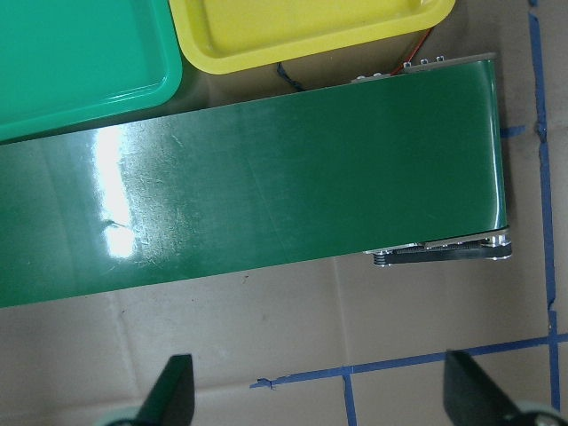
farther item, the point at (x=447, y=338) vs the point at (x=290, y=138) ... point at (x=447, y=338)
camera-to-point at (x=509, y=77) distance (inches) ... 16.4
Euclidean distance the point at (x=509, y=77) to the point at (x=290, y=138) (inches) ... 9.5
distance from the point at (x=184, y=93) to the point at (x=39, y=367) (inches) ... 14.2
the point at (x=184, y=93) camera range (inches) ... 16.6
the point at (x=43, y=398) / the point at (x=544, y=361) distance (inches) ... 23.2
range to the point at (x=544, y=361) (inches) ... 18.5
